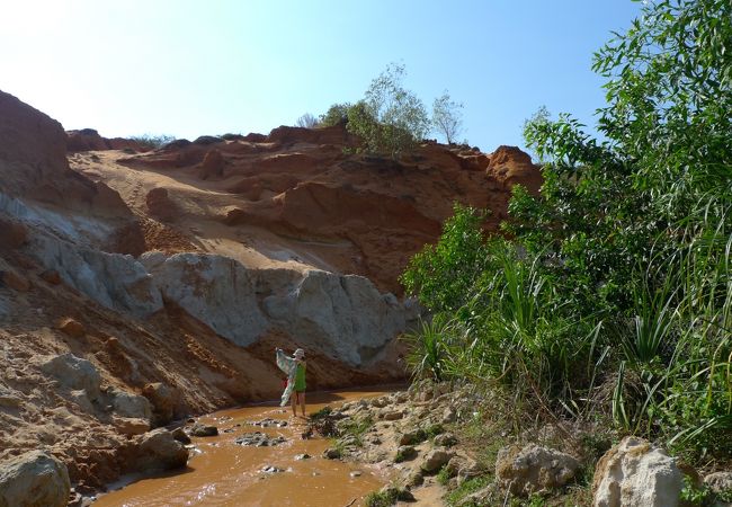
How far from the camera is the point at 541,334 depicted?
248 inches

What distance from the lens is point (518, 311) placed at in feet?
21.4

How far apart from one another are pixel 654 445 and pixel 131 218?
65.2 ft

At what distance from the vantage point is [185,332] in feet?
54.3

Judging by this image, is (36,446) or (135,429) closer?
(36,446)

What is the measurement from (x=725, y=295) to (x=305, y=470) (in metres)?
5.25

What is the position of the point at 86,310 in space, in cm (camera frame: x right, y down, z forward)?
(-553, 112, 1377)

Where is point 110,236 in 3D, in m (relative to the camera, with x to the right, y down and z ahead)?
(-7.54, -0.52, 20.59)

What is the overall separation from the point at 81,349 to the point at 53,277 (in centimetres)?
267

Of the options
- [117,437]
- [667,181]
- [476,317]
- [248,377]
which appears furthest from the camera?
[248,377]

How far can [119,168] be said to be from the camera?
1166 inches

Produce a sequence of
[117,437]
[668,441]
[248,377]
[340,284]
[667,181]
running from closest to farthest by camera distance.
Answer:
[668,441] < [667,181] < [117,437] < [248,377] < [340,284]

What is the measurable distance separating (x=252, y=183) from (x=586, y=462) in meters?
26.0

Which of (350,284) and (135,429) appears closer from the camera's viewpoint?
(135,429)

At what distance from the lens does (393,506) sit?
21.1ft

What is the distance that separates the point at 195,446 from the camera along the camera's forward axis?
32.9ft

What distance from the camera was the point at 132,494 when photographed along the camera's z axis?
299 inches

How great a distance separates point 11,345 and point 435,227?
20574 millimetres

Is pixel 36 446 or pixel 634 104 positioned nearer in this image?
pixel 634 104

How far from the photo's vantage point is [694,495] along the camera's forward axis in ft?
13.4

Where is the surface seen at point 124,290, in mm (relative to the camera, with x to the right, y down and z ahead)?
(-5599, 848, 16141)

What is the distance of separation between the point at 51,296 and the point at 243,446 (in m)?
5.69

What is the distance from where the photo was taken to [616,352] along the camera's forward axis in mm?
6066
